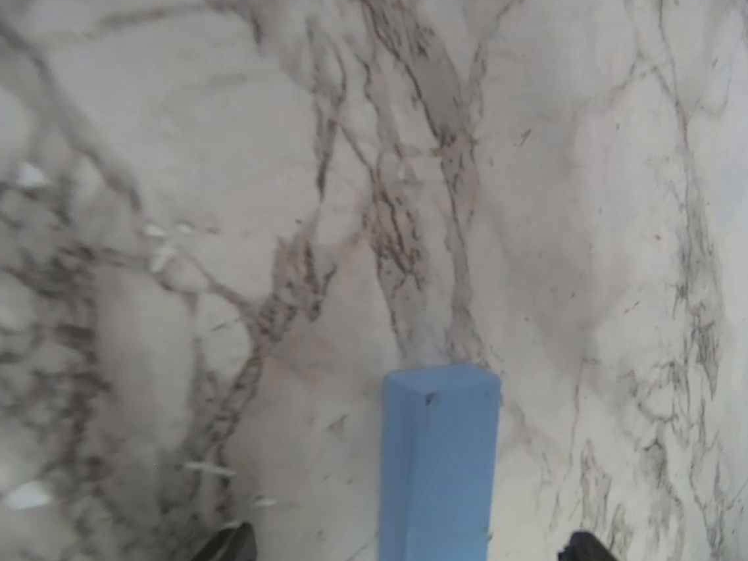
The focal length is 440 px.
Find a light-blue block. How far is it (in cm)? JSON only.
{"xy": [441, 428], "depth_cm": 10.7}
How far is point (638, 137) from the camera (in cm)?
16.2
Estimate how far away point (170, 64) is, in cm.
8.2
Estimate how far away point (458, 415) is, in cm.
10.9
